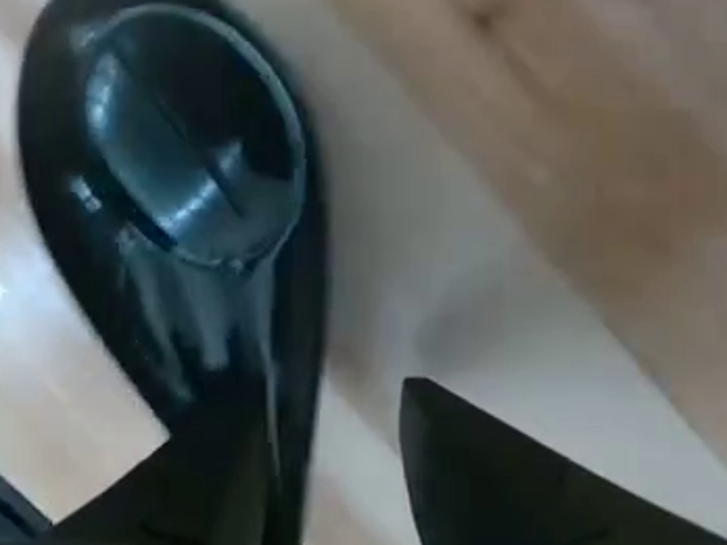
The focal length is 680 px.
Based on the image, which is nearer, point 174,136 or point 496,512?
point 496,512

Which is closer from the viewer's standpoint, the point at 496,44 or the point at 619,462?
the point at 496,44

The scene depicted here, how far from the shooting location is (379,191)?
0.099 meters

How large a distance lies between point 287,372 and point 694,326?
2.23 inches

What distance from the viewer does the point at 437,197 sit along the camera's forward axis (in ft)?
0.321

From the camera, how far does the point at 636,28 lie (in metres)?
0.082

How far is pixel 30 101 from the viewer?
0.317 feet

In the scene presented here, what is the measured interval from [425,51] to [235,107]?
0.026 meters

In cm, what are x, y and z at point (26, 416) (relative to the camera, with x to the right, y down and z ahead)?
(-7.7, 3.3, 14.5)

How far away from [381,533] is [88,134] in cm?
9.2

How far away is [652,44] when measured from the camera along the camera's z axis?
0.083 meters

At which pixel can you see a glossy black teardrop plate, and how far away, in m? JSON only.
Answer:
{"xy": [186, 180], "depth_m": 0.098}

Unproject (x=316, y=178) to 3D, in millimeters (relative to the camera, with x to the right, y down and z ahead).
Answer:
(-7, -13, 98)

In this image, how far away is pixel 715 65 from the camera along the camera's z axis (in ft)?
0.272

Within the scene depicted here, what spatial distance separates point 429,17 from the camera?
0.284 feet

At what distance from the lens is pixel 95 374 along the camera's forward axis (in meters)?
0.133

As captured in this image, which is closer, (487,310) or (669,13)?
(669,13)

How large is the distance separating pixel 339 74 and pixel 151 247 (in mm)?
39
